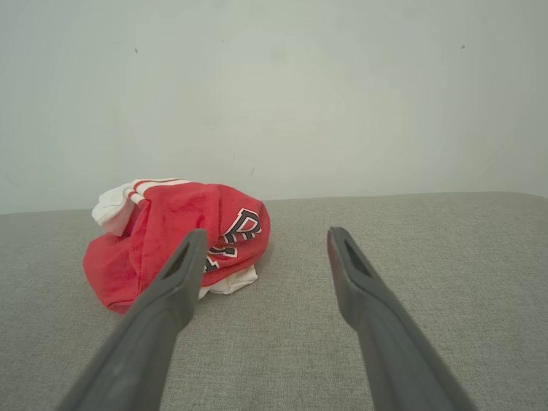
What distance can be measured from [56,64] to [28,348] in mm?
597

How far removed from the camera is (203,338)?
0.230 metres

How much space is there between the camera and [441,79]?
542mm

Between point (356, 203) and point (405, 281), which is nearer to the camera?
point (405, 281)

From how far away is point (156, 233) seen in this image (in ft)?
0.704

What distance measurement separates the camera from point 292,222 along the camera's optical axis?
0.398 metres

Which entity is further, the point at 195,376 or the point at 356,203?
the point at 356,203

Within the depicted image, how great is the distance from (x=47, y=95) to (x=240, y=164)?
0.428 m

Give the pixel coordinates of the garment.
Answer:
(174,240)

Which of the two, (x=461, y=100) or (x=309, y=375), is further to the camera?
(x=461, y=100)

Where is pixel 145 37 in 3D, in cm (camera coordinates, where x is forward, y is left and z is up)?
(58.0, 23.7, 31.0)

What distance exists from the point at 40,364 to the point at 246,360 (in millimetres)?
165

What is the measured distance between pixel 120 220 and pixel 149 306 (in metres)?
0.204

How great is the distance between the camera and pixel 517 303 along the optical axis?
0.760 ft

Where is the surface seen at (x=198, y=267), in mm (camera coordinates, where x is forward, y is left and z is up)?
(95, 24, -20)

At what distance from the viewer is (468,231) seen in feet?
1.110

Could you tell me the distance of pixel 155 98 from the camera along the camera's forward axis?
61.6 centimetres

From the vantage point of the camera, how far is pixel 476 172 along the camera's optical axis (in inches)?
23.07
